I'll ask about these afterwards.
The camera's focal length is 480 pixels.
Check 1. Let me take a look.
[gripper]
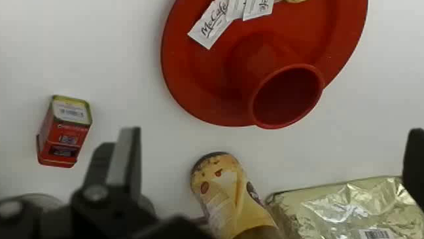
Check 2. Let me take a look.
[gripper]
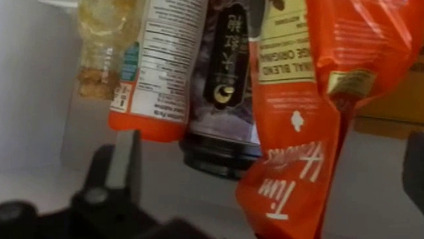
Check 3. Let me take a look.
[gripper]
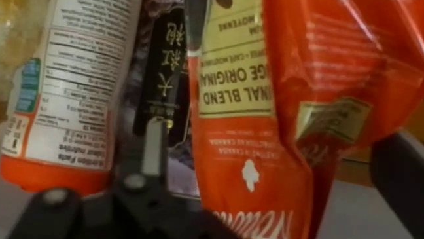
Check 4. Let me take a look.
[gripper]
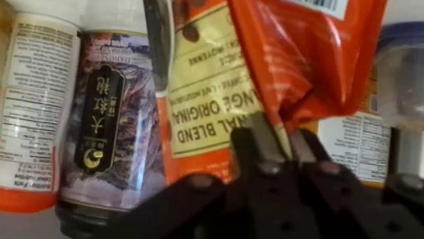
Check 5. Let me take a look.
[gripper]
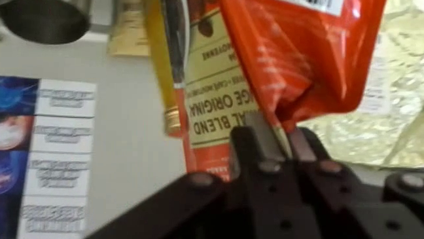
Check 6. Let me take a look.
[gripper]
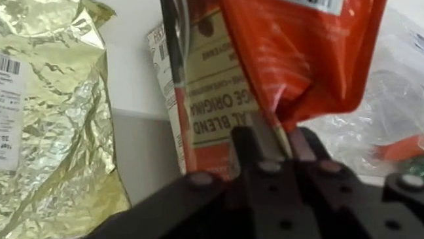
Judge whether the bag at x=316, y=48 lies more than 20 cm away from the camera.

No

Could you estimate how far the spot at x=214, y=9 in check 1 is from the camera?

I'd estimate 53.0 cm.

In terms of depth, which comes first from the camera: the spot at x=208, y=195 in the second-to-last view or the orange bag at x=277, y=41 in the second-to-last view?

The spot at x=208, y=195 in the second-to-last view, I think.

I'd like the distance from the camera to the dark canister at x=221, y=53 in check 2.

37.4 cm.

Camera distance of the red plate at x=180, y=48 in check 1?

Looks like 55.0 cm.

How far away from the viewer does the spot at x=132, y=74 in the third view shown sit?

About 28.3 cm.

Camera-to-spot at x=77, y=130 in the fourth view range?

It's about 36.7 cm away.

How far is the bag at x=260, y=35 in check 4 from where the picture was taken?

Estimated at 15.0 cm.

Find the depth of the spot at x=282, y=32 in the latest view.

The spot at x=282, y=32 in the latest view sits about 15.2 cm away.

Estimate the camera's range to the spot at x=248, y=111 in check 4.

That's 15.8 cm.

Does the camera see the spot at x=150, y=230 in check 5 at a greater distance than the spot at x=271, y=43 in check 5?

No

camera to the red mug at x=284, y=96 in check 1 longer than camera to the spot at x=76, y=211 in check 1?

Yes

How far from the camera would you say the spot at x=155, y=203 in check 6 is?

I'd estimate 11.1 cm.

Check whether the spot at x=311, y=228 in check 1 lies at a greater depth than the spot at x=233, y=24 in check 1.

Yes

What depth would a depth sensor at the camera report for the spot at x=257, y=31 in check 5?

It's 15.2 cm away.

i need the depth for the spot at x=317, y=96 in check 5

I'd estimate 15.8 cm.

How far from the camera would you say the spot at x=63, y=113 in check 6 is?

I'd say 43.7 cm.

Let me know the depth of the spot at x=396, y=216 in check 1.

80.0 cm from the camera.

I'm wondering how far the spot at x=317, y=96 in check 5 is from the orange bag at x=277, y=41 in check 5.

Roughly 2.2 cm in a straight line.

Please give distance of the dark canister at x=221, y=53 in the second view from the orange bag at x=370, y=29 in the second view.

I get 15.2 cm.

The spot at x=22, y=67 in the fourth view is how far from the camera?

33.4 cm from the camera.

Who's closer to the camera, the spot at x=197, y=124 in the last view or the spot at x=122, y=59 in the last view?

I'd say the spot at x=197, y=124 in the last view.

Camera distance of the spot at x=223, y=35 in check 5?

It's 15.8 cm away.

